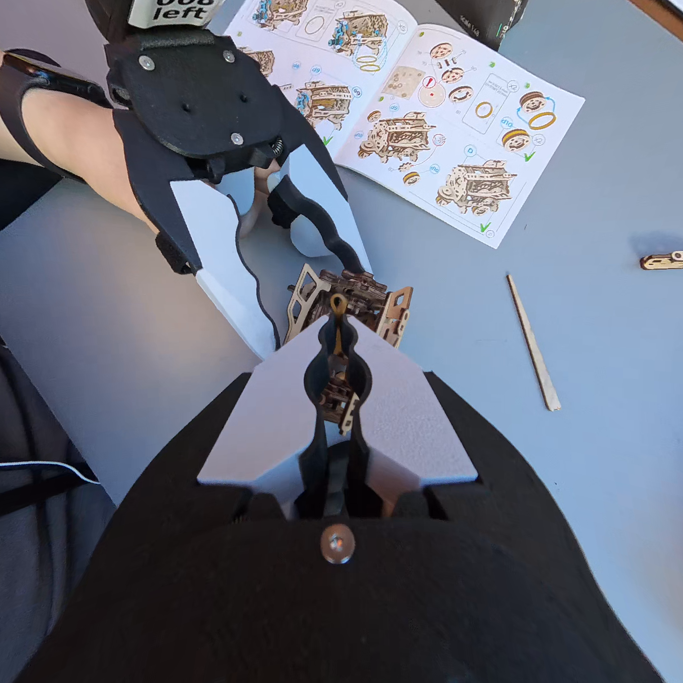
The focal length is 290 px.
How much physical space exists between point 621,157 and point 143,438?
438 millimetres

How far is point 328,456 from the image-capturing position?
0.689 feet

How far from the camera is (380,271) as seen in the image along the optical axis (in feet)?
0.763

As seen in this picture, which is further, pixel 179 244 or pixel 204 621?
pixel 179 244

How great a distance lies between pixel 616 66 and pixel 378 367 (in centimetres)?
33.5

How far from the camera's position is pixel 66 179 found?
264 mm

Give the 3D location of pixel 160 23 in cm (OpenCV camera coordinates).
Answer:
(-7.9, -13.8, 12.7)

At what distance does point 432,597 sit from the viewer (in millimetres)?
44

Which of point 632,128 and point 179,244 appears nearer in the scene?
point 179,244

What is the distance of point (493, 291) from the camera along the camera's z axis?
0.223m

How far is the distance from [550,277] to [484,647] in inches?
9.70

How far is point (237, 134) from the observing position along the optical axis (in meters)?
0.146

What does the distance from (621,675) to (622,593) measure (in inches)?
9.92

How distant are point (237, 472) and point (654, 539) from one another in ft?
0.958

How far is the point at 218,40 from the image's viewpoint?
0.145m

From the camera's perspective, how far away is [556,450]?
0.209 m

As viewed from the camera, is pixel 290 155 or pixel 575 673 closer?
pixel 575 673

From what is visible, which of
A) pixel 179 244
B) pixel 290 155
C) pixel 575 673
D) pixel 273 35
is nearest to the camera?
pixel 575 673

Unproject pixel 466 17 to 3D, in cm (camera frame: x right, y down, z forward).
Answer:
(10.1, -26.3, 23.6)

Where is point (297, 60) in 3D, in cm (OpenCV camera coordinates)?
(-3.8, -24.3, 25.1)

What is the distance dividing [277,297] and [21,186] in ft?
0.809

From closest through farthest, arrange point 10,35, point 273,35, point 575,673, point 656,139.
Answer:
point 575,673, point 656,139, point 273,35, point 10,35

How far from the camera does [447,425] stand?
3.03 inches
